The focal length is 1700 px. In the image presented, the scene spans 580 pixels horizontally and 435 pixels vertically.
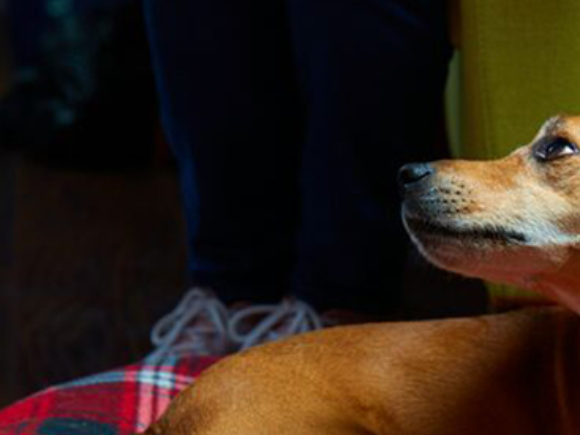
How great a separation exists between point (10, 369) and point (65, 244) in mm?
620

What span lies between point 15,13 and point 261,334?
1971 millimetres

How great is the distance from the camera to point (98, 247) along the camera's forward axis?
285 cm

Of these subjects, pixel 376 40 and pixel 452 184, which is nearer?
pixel 452 184

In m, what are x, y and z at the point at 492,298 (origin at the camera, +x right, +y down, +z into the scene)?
(0.22, 0.09, 1.87)

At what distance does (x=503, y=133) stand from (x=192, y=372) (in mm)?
419

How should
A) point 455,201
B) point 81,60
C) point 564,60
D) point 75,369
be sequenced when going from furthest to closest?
1. point 81,60
2. point 75,369
3. point 564,60
4. point 455,201

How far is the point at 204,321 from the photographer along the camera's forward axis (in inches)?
81.7

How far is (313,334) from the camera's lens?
163cm

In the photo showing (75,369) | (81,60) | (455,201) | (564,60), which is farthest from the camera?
(81,60)

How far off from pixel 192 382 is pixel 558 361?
38 centimetres

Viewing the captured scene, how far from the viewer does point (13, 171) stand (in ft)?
11.1

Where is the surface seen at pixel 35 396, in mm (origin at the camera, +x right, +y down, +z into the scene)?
(-264, 185, 1768)

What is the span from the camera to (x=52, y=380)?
2.23m

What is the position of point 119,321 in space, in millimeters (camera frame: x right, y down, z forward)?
(-247, 151, 2462)

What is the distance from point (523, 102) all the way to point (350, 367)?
14.3 inches

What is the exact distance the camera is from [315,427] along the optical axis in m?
1.49

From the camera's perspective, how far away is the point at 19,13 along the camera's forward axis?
378 cm

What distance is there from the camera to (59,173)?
11.1 feet

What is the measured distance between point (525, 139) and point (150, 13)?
1.62 feet

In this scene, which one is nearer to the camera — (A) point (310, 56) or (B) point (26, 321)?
(A) point (310, 56)

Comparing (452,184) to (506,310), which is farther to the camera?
(506,310)

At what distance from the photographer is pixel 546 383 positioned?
1.58m
